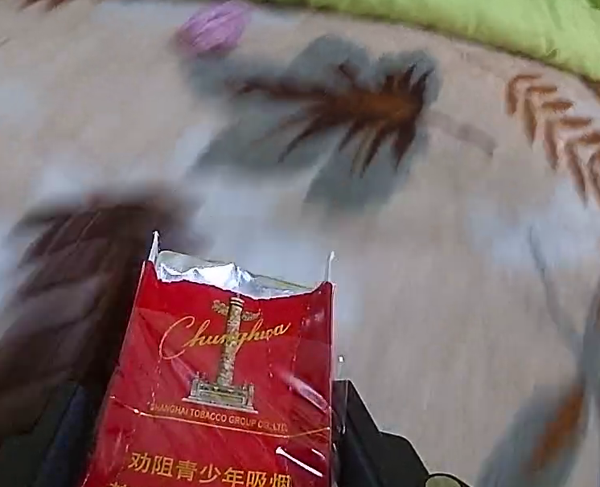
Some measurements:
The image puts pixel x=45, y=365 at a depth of 11.8 centimetres.
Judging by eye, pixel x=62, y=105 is 18.2 centimetres from the camera.
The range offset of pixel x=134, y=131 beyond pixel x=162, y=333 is 7.5 centimetres.
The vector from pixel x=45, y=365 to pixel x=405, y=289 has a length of 11.9 centimetres.
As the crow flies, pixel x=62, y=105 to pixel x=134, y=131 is 3.4 centimetres.
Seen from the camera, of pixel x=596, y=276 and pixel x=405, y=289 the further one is pixel x=596, y=276.
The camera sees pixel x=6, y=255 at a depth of 13.1 centimetres.
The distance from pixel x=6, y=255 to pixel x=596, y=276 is 24.2 centimetres.
